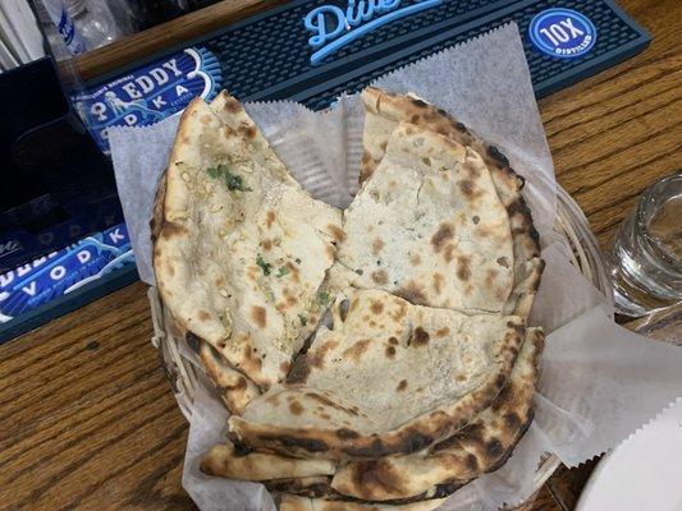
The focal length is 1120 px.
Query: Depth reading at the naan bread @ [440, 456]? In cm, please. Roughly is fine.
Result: 56 centimeters from the camera.
